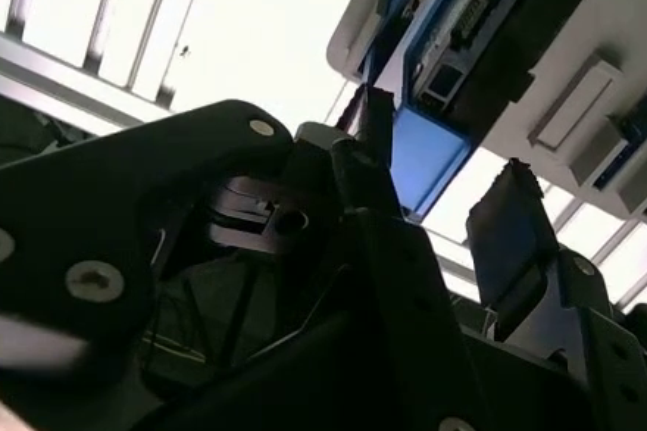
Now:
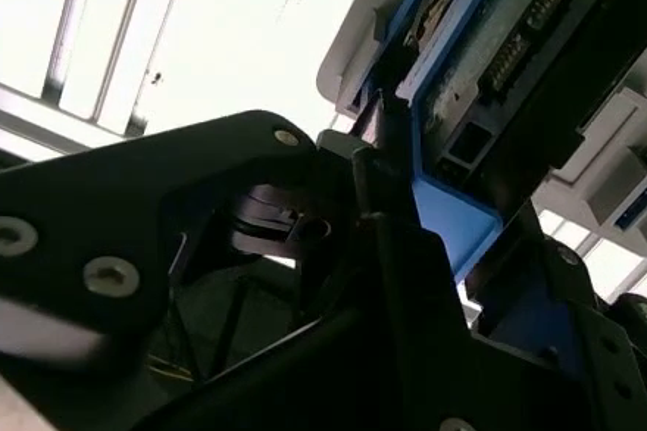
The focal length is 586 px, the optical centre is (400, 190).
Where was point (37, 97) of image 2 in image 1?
[79, 67]
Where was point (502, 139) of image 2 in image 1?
[470, 77]
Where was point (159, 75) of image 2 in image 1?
[187, 48]
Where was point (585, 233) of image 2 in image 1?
[570, 197]
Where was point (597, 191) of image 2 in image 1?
[578, 157]
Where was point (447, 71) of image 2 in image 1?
[432, 31]
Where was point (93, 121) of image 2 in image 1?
[128, 89]
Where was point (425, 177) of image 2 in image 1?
[410, 107]
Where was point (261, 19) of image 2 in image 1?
out of view
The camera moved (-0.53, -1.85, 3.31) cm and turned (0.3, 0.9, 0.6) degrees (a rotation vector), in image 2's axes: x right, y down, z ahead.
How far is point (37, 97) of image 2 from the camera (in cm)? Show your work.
In image 1: (79, 67)
Lens distortion: small
Without the rotation = (79, 67) rotated by (-0.3, -0.9, -0.6) degrees = (66, 73)
Disparity in x = 66 - 37 = 29 px
Pixels from centre = 66 - 400 = -334 px
Depth = (focal length * move right - pixels from centre * move ahead) / disparity = (586 * (-0.53) - (-334) * 3.31) / 29 = (-310.58 - (-1105.54)) / 29 = 794.96 / 29 = 27.4 cm
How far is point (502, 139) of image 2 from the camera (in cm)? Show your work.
In image 1: (470, 77)
Lens distortion: small
Without the rotation = (470, 77) rotated by (-0.3, -0.9, -0.6) degrees = (459, 80)
Disparity in y = 80 - 139 = -59 px
Pixels from centre = 80 - 190 = -110 px
Depth = (focal length * move down - pixels from centre * move ahead) / disparity = (586 * (-1.85) - (-110) * 3.31) / (-59) = (-1084.1 - (-364.1)) / (-59) = -720 / (-59) = 12.2 cm
